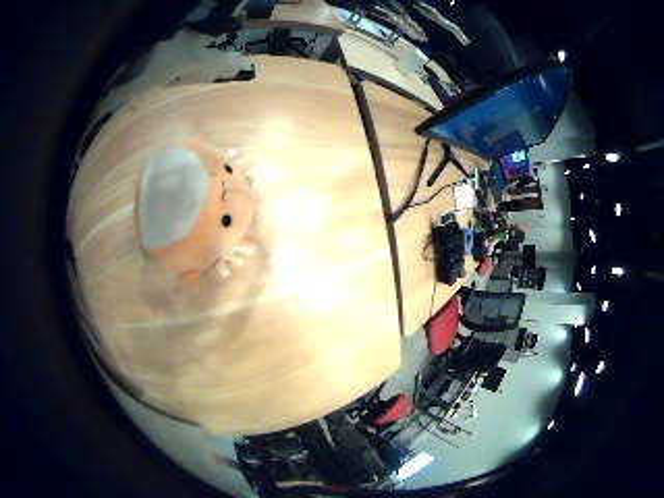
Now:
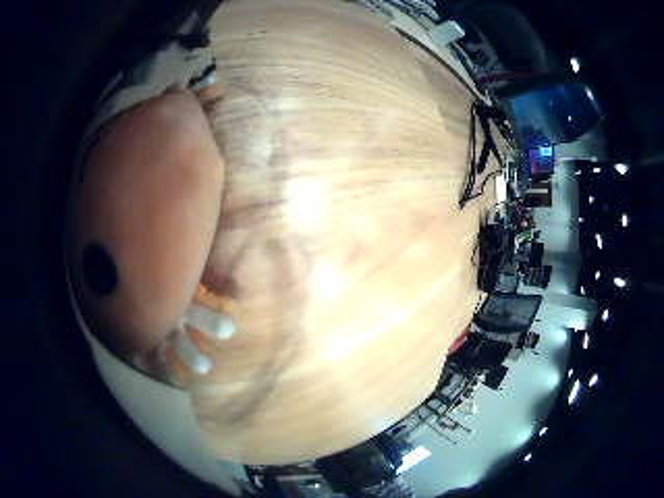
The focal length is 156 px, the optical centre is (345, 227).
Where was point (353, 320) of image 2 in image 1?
[307, 263]
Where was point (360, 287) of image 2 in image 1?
[309, 247]
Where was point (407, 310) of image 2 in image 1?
[340, 267]
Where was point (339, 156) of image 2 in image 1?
[300, 193]
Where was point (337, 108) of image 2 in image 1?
[299, 171]
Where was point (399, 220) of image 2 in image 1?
[329, 219]
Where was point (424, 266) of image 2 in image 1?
[349, 244]
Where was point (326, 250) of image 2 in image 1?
[294, 229]
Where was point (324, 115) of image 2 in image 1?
[294, 175]
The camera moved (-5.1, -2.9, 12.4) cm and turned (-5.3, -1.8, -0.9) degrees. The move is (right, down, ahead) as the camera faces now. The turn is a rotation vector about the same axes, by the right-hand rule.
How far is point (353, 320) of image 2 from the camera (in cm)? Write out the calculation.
Same point in image 1: (307, 263)
Lens distortion: too large to triangulate
Depth ≈ 8.9 cm
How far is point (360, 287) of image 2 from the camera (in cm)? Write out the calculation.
Same point in image 1: (309, 247)
Lens distortion: small
Without the rotation = (309, 247) rotated by (5.3, 1.8, 0.9) degrees = (314, 232)
Parallax in y = 232 − 287 = -55 px
Pixels from centre = 232 − 227 = 5 px
Depth = (focal length × move down − pixels from centre × move ahead) / parallax = (156 × (-2.9) − 5 × 12.4) / (-55) = (-452.4 − 62) / (-55) = -514.4 / (-55) = 9.4 cm
